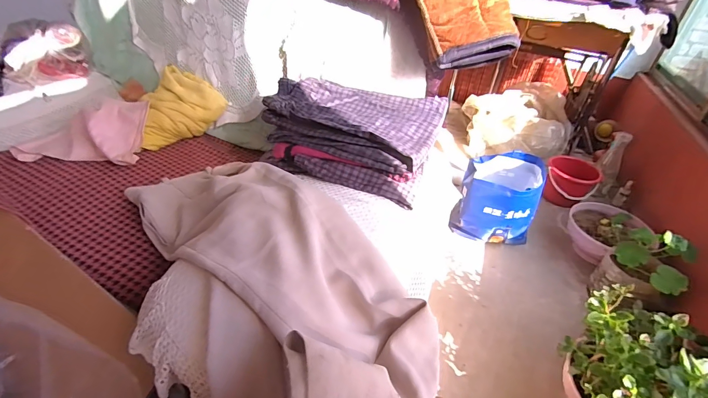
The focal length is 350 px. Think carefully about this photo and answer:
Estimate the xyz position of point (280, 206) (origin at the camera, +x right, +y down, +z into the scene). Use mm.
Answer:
(-109, 11, 511)

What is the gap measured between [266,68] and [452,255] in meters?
0.930

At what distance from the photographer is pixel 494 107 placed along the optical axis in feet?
6.735

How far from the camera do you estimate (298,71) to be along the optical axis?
803 millimetres

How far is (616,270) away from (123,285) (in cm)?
133.8

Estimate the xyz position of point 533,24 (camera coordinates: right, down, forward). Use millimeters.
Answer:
(911, -885, 1755)

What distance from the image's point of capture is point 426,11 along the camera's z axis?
2.004 ft

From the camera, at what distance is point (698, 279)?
3.672ft

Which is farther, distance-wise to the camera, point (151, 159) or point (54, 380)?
point (151, 159)

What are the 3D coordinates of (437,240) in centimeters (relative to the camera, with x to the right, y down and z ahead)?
(33.5, 16.7, 138.6)

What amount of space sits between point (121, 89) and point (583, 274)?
1.721 meters

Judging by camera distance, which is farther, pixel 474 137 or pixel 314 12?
pixel 474 137

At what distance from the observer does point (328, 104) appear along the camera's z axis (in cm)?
67.6

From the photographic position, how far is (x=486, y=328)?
3.519 feet

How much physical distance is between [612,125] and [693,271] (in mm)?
1240

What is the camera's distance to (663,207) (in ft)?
4.704

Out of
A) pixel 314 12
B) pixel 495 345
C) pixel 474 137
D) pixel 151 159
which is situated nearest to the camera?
pixel 314 12

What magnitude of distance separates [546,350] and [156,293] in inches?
42.08

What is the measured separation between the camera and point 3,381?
1.536 ft

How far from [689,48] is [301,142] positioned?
2.624m

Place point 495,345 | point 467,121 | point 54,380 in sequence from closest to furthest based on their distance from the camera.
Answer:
point 54,380
point 495,345
point 467,121

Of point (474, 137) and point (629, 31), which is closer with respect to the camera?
point (629, 31)

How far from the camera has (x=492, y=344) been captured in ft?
3.266
